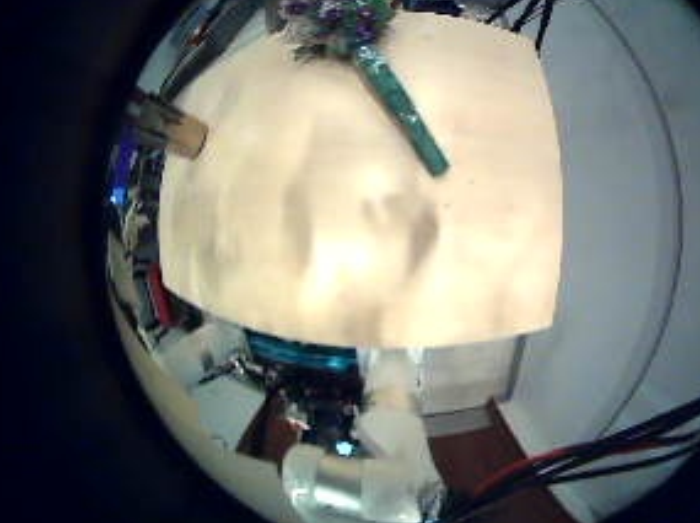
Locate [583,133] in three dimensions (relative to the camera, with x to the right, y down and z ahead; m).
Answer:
(0.863, -0.502, 0.192)

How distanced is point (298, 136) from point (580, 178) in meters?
1.014

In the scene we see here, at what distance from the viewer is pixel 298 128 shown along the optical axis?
1.013 ft

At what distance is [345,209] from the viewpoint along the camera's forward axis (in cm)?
30.7

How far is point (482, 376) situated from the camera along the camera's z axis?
948mm

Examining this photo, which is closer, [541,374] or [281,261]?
[281,261]

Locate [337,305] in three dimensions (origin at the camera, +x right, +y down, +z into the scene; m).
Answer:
(-0.024, 0.077, 0.343)

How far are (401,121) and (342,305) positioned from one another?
12.50 inches

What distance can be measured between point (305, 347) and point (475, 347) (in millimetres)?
996

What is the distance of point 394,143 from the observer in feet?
0.863

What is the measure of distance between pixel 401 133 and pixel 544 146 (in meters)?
0.296

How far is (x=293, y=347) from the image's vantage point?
46.8 cm

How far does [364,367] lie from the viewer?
400 mm

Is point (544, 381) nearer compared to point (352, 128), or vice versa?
point (352, 128)

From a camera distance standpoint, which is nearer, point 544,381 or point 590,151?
point 590,151

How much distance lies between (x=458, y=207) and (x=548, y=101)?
357 mm

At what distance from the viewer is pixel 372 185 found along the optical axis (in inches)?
11.29

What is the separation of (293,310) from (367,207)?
0.237 m

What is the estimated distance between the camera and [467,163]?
9.13 inches

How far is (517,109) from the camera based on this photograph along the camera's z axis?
0.560 ft

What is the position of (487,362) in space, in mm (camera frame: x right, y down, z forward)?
(794, 715, 911)
